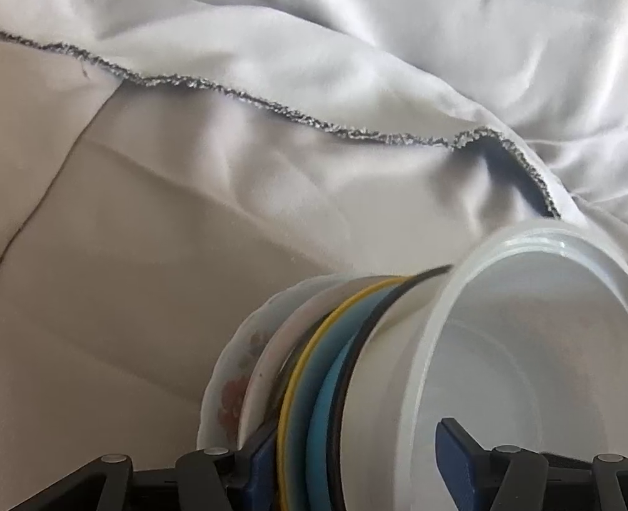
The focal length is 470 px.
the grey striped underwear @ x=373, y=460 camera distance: no grey striped underwear in view
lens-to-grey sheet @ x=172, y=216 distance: 26.4 cm
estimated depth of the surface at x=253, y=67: 36.2 cm
